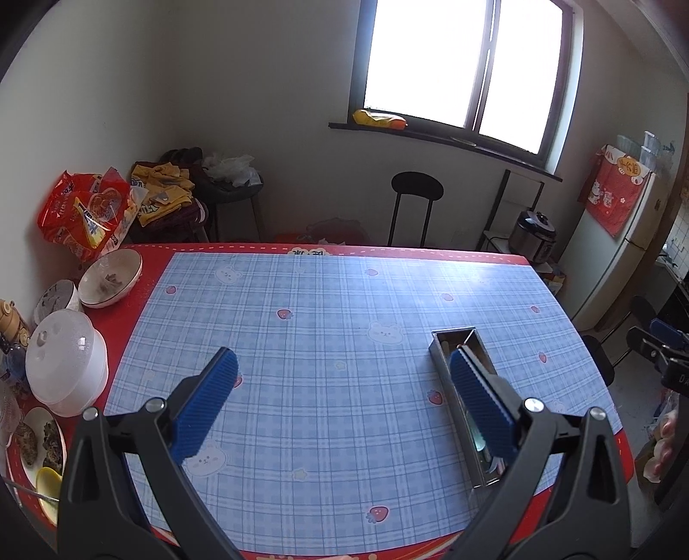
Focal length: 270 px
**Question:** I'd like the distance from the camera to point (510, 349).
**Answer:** 465 millimetres

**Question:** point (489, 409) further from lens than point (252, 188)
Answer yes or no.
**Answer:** no

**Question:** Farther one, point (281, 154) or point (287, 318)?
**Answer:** point (281, 154)

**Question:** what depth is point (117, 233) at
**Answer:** 556 millimetres

